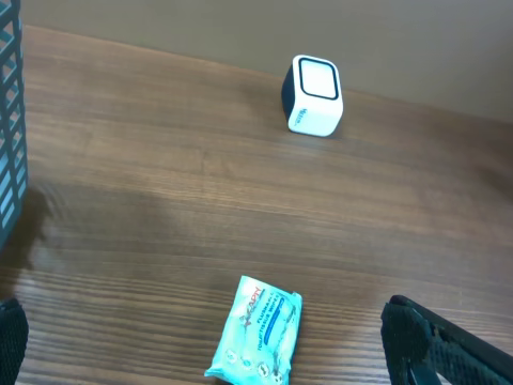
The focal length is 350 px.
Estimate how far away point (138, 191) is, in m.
0.444
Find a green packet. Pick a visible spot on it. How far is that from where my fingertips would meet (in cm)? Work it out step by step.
Where the fingertips would meet: pixel (203, 316), depth: about 9.5 cm
Green packet: pixel (253, 354), depth: about 31.2 cm
Ahead = object depth - fingertip depth = 31.2 - 9.5 = 21.7 cm
Right of the fingertips: about 4.3 cm
Down from the fingertips: about 11.1 cm
Total distance = sqrt(ahead^2 + right^2 + down^2) = sqrt(21.7^2 + 4.3^2 + 11.1^2) = 24.8 cm
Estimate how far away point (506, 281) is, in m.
0.488
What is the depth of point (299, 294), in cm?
39.9
